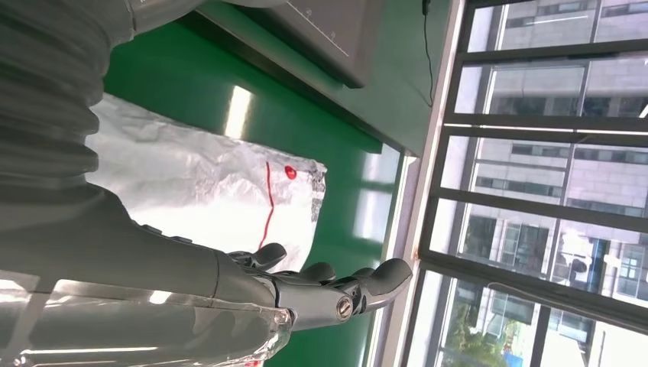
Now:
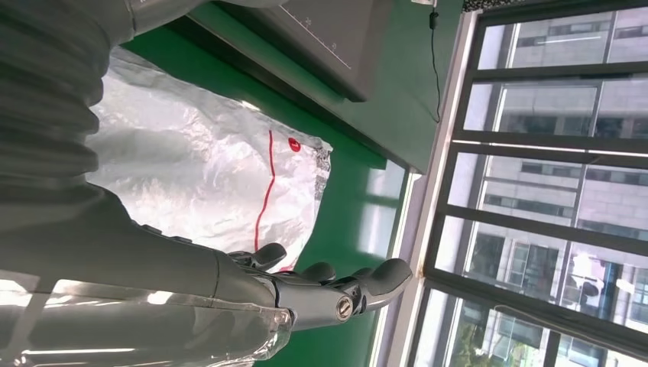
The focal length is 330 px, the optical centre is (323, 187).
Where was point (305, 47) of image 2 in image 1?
[306, 37]
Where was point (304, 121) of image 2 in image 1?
[304, 109]
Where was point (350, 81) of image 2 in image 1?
[348, 68]
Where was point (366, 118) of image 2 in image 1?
[363, 104]
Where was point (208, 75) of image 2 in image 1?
[213, 66]
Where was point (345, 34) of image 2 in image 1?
[342, 22]
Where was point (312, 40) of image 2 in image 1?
[312, 30]
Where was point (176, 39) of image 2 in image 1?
[182, 32]
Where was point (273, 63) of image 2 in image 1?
[275, 53]
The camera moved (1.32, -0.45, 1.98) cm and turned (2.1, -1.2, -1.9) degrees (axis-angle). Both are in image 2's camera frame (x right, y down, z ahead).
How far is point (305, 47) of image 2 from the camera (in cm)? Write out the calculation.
Match in image 1: (306, 37)
Lens distortion: small
Without the rotation = (306, 37) rotated by (-2.1, 1.2, 1.9) degrees = (318, 51)
Disparity in x = 318 - 305 = 13 px
Pixels from centre = 318 - 323 = -5 px
Depth = (focal length × move right - pixels from centre × move ahead) / disparity = (330 × 1.32 - (-5) × 1.98) / 13 = (435.6 - (-9.9)) / 13 = 445.5 / 13 = 34.3 cm
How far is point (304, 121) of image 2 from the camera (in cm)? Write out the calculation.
Match in image 1: (304, 109)
Lens distortion: small
Without the rotation = (304, 109) rotated by (-2.1, 1.2, 1.9) degrees = (313, 121)
Disparity in x = 313 - 304 = 9 px, too small to triangulate
Depth ≈ 47.2 cm
